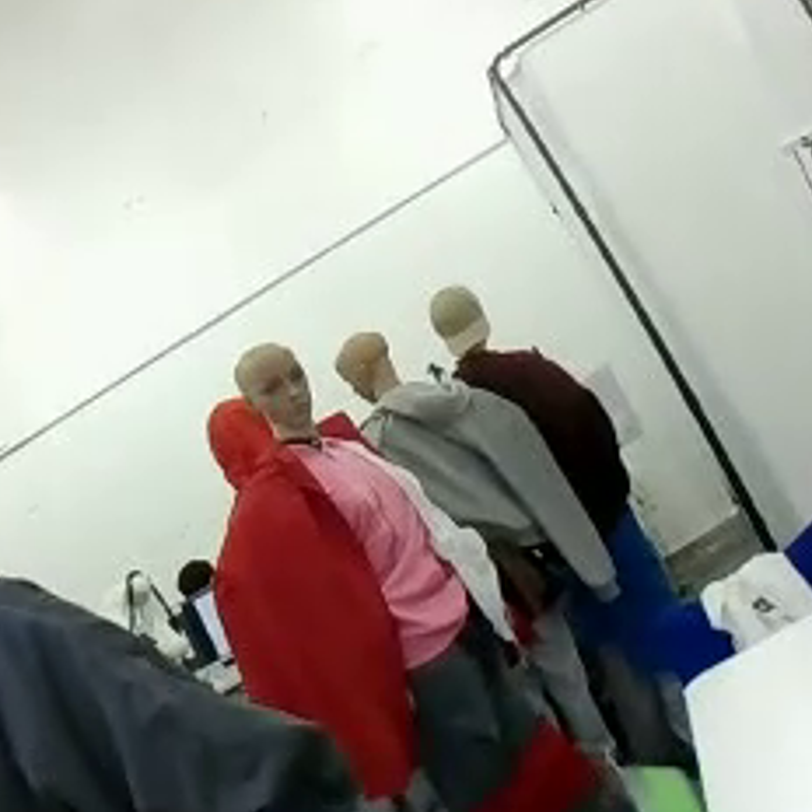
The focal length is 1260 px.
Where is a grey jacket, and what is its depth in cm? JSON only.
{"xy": [470, 442], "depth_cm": 337.6}
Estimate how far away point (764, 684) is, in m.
1.456
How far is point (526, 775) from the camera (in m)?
2.473
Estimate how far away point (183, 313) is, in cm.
655.5
